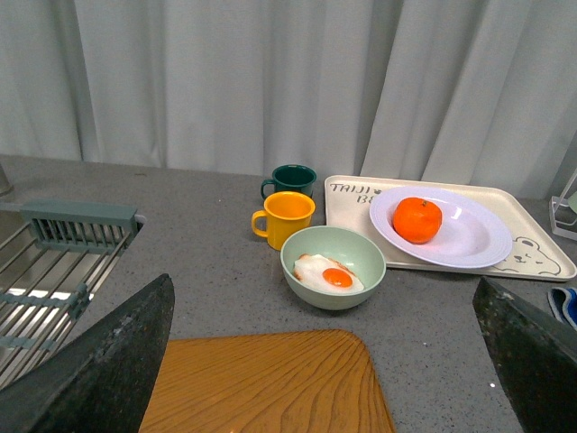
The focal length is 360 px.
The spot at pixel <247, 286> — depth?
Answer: About 49.2 centimeters from the camera.
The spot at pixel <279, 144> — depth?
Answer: About 73.7 centimeters from the camera.
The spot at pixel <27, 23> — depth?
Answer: About 63.4 centimeters from the camera.
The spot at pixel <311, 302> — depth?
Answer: About 44.0 centimeters from the camera.
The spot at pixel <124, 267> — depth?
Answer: About 51.4 centimeters from the camera.
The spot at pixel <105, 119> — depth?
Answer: About 72.0 centimeters from the camera.
